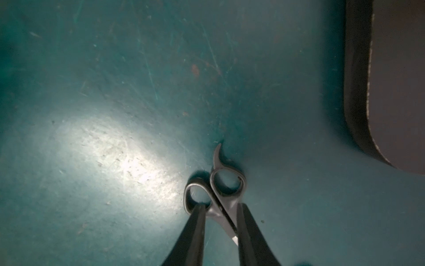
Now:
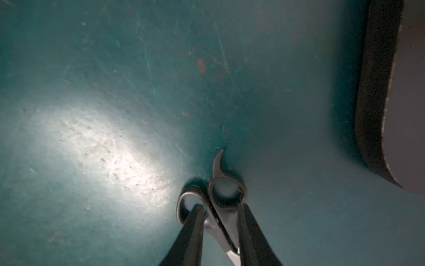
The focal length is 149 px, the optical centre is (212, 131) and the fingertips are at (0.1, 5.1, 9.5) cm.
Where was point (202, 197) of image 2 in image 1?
[205, 188]
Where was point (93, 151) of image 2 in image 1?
[109, 153]
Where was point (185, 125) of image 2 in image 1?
[185, 123]
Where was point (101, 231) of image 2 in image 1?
[120, 223]
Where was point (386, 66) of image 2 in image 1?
[365, 52]
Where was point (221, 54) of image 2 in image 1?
[212, 58]
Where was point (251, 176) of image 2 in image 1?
[249, 166]
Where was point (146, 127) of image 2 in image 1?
[152, 128]
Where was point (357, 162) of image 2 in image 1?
[351, 146]
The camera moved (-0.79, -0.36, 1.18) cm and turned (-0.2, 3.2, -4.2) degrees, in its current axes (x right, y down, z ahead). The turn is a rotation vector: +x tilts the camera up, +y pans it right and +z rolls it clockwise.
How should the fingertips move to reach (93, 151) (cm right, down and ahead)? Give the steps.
In image 1: (109, 153)
Lens distortion: small
With the camera's turn undone = (109, 153) rotated by (0.2, -3.2, 4.2) degrees = (95, 145)
Disparity in y = 145 - 151 = -6 px, too small to triangulate
Estimated depth ≈ 10.0 cm
Right of the camera ≈ -8.1 cm
Down from the camera ≈ 1.2 cm
From the fingertips = (right, down, depth) - fingertips = (-8.1, 1.2, 10.0) - (0.1, 5.1, 9.5) = (-8.2, -3.9, 0.5) cm
If I closed now, would that point be between the fingertips? no
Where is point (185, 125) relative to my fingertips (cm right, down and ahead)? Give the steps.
In image 1: (185, 123)
Lens distortion: small
With the camera's turn undone = (185, 123) rotated by (0.2, -3.2, 4.2) degrees = (177, 120)
Disparity in x = 177 - 185 = -8 px, too small to triangulate
Estimated depth ≈ 10.2 cm
Right of the camera = (x - centre x) × depth / focal length = (185 - 212) × 10.2 / 149 = -1.8 cm
Down from the camera = (y - centre y) × depth / focal length = (125 - 131) × 10.2 / 149 = -0.4 cm
From the fingertips = (right, down, depth) - fingertips = (-1.8, -0.4, 10.2) - (0.1, 5.1, 9.5) = (-1.9, -5.5, 0.7) cm
If I closed now, would that point be between the fingertips? no
